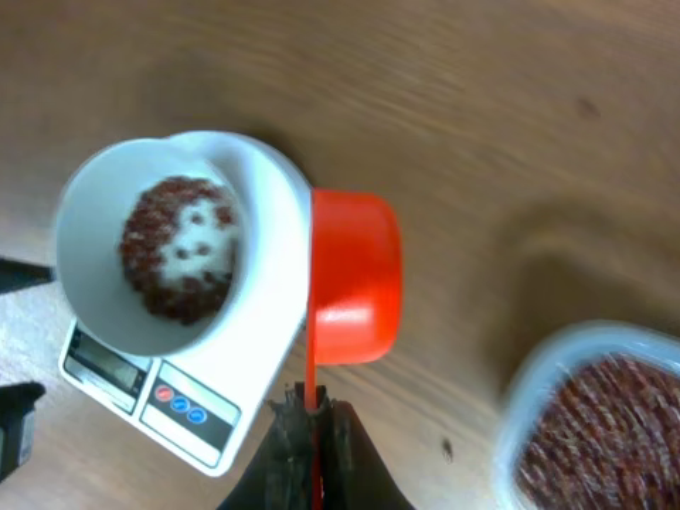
[request] Depth of pixel (641, 305) from the viewer? No need to be exact.
[reply] 279 mm.
[request] Depth of pixel (544, 397) from the viewer? No need to be exact.
[reply] 220 mm.
[request] Depth of pixel (537, 335) from the viewer? No need to be exact.
[reply] 290 mm.
